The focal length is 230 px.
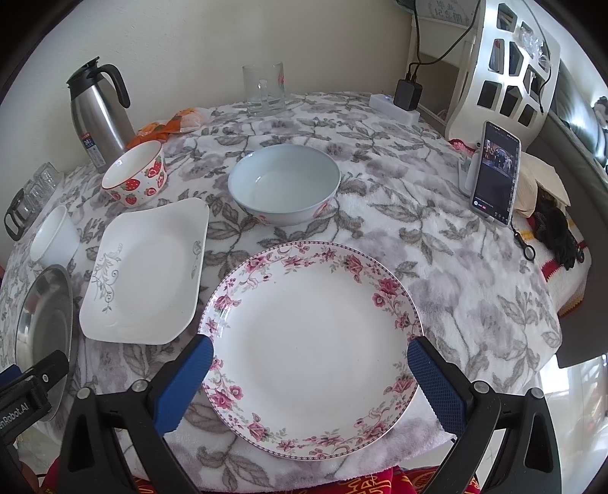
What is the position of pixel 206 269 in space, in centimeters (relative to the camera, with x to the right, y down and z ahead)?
(-10.5, 0.1, 22.7)

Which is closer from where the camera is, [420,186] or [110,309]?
[110,309]

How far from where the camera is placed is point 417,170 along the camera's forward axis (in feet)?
1.008

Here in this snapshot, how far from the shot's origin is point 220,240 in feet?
0.802

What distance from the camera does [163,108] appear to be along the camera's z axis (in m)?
0.422

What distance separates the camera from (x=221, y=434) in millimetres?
149

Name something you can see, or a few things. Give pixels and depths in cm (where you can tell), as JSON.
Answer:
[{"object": "stand", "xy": [467, 176]}, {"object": "power strip", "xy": [395, 108], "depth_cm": 38.9}, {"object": "square plate", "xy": [148, 270], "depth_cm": 22.2}, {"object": "rose-rimmed plate", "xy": [312, 346], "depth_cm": 19.0}, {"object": "blue bowl", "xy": [285, 184], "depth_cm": 25.6}]

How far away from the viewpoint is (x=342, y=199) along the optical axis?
0.895 ft

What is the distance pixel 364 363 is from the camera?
18.0cm

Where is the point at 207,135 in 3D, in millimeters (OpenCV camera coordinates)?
(-194, -256, 366)

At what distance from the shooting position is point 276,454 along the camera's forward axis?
0.124 m

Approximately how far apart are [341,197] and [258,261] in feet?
0.447

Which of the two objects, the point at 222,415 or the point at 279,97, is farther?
the point at 279,97

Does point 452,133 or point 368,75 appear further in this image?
point 368,75

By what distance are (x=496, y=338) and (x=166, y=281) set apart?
1.200ft

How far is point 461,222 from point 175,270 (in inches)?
14.02

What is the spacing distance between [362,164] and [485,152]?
0.656 ft

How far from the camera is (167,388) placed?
0.063 meters
